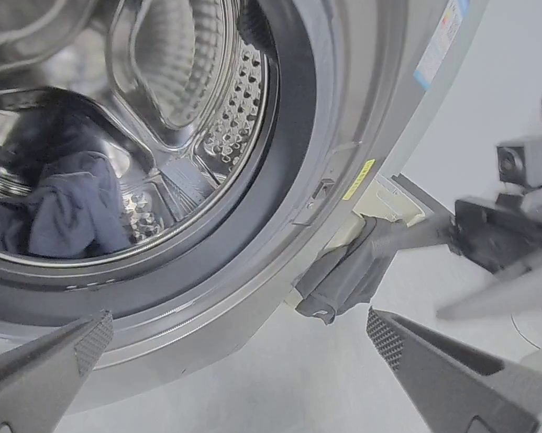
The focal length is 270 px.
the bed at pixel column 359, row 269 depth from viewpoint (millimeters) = not found
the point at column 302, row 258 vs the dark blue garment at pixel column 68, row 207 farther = point at column 302, row 258
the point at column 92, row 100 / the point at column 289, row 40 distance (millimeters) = 326
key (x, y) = no key in view
